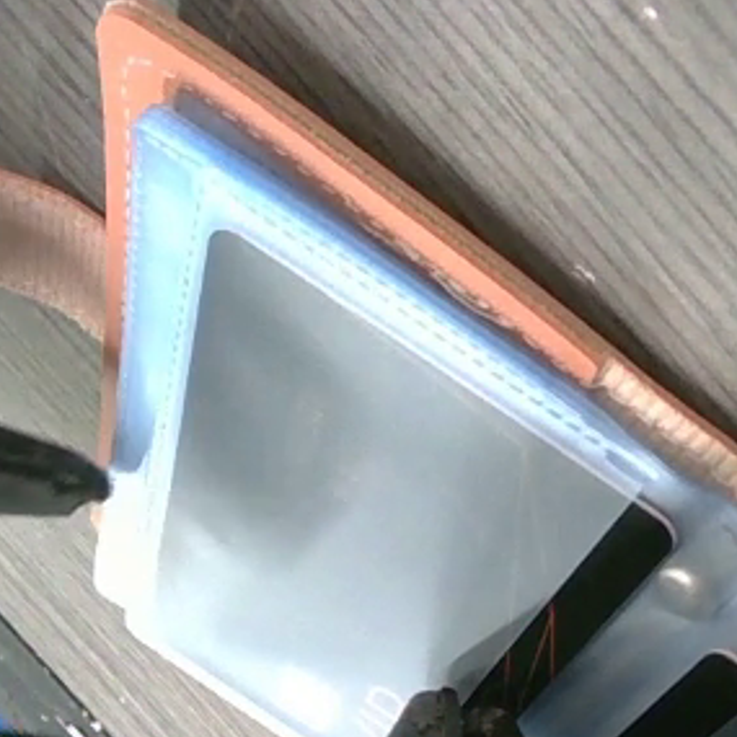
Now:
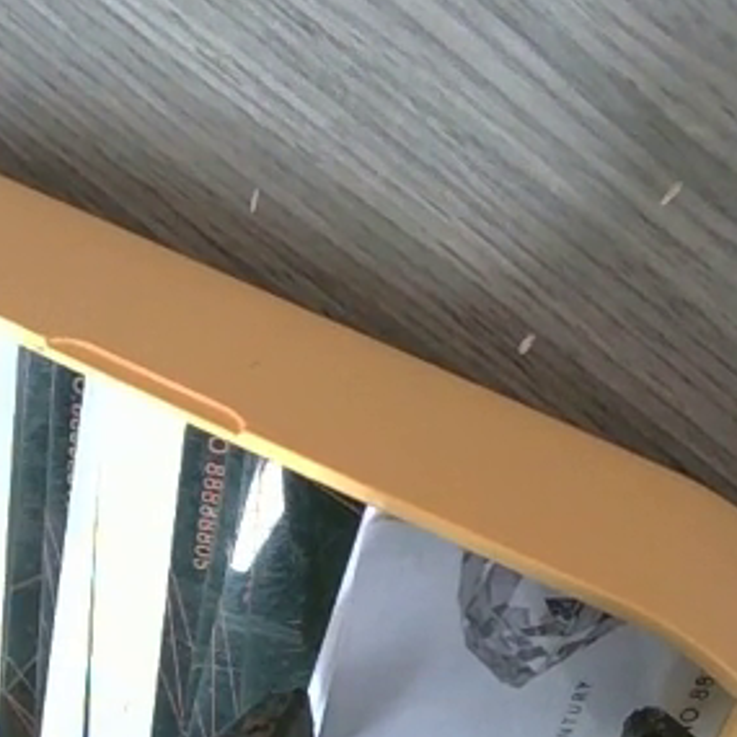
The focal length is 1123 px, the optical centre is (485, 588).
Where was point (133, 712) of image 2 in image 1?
out of view
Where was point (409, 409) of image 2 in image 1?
out of view
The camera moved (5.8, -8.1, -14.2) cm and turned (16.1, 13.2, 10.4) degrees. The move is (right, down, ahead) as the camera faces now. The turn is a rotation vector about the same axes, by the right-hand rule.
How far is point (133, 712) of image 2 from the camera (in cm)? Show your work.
In image 1: out of view, so can't triangulate
Depth ≈ 17.7 cm
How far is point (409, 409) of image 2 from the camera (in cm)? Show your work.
In image 1: out of view, so can't triangulate
Depth ≈ 13.2 cm
